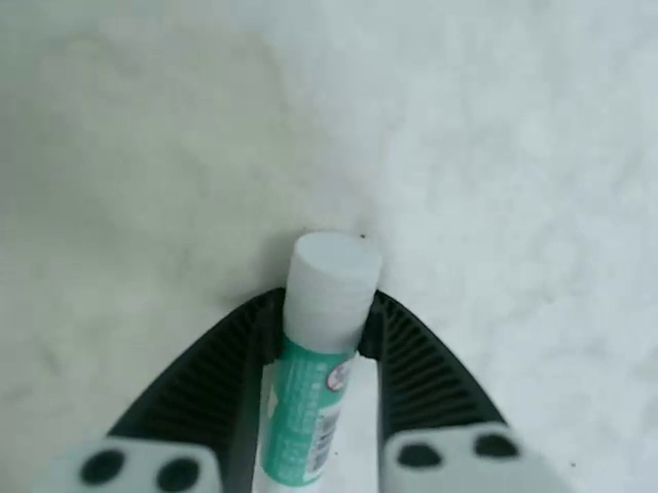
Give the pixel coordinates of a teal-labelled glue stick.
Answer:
(329, 269)

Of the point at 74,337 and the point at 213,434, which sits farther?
the point at 74,337

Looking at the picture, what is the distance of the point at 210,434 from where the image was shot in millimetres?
87

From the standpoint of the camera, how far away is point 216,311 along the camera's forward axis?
142 mm

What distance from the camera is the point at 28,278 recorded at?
135 millimetres

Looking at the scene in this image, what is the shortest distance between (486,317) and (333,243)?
0.061m

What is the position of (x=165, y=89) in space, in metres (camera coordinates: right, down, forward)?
(-0.043, -0.039, 0.115)

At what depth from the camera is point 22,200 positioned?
12.2 cm

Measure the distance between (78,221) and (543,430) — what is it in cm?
16.7

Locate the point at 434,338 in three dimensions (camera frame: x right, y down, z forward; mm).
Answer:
(23, 22, 110)

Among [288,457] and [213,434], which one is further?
[288,457]

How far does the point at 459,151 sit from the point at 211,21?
0.071 meters

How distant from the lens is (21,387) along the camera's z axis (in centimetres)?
15.2

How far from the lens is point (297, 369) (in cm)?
12.6

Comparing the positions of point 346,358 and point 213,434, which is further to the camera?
point 346,358

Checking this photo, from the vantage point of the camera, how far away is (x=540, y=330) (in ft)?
0.497

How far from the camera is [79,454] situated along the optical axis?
77 mm

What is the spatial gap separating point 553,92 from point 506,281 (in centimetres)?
5.6
